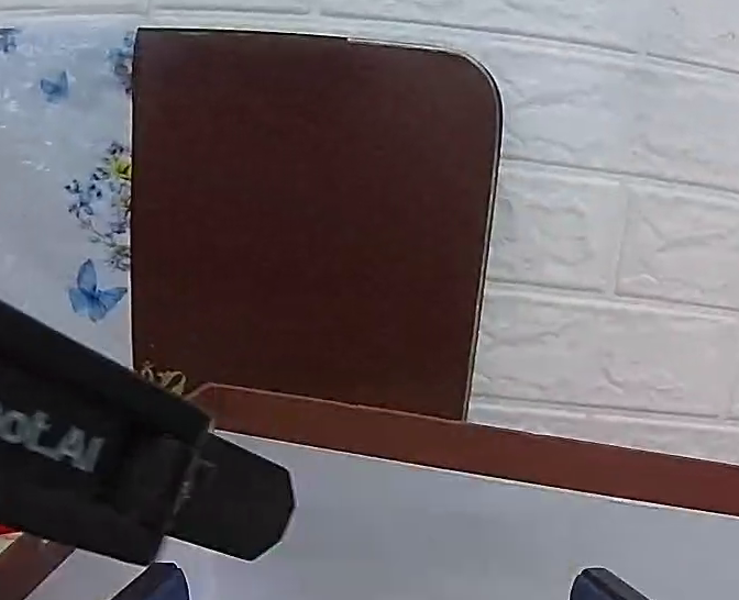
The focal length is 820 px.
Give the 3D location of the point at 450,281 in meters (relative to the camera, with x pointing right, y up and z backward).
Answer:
(0.046, 0.011, -0.467)

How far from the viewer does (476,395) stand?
0.506 m

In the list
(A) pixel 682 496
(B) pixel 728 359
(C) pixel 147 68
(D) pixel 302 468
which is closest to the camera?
(A) pixel 682 496

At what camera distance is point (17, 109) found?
0.452 metres

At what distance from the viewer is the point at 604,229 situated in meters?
0.481

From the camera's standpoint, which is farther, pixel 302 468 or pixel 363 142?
pixel 363 142

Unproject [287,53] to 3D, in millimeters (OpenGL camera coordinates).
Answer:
(-46, 140, -445)

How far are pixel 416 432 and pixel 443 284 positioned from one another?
215mm

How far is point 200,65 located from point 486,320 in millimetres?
228

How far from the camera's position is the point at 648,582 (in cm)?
25.1

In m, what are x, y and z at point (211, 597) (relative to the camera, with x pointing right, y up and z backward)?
(-0.062, -0.114, -0.298)

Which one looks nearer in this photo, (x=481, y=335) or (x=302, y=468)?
(x=302, y=468)

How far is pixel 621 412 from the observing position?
0.508 metres

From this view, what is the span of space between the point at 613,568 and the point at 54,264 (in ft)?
1.205

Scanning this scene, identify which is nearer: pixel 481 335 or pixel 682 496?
pixel 682 496

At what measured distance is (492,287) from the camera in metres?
0.491

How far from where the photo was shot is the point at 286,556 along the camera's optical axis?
0.935 feet

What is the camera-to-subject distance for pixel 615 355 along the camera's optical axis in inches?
19.65

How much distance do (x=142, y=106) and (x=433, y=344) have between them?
0.721 ft

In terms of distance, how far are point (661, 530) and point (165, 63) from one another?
361 millimetres

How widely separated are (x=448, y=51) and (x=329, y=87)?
0.069 m

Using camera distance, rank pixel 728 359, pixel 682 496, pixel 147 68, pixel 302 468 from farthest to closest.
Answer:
pixel 728 359 → pixel 147 68 → pixel 302 468 → pixel 682 496

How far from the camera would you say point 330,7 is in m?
0.457
